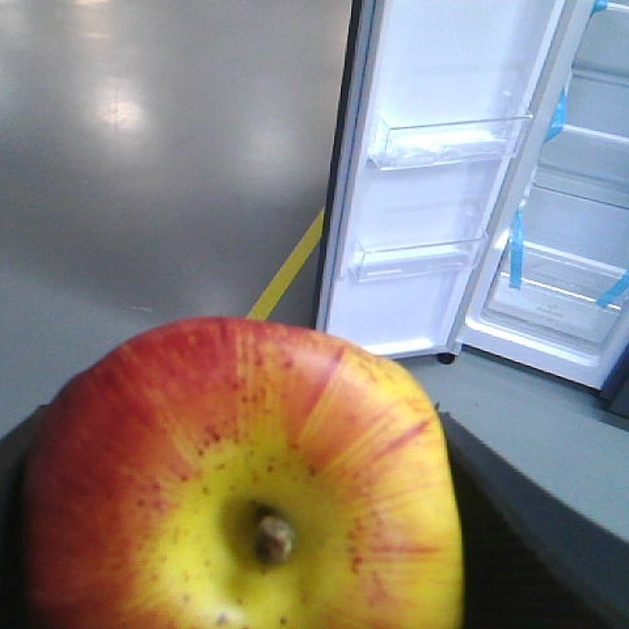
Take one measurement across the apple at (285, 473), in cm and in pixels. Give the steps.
True span ≈ 6.0 cm
Opposite edges: (25, 473), (450, 473)
Apparent span = 450 − 25 = 425 px
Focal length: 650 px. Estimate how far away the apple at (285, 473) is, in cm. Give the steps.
Distance = focal length × true span ÷ apparent span = 650 × 6.0 ÷ 425 = 9.2 cm
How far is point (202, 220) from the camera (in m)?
2.153
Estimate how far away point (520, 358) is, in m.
1.674
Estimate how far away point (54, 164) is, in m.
2.401
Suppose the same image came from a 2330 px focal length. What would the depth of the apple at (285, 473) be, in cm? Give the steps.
Distance = focal length × true span ÷ apparent span = 2330 × 6.0 ÷ 425 = 32.9 cm
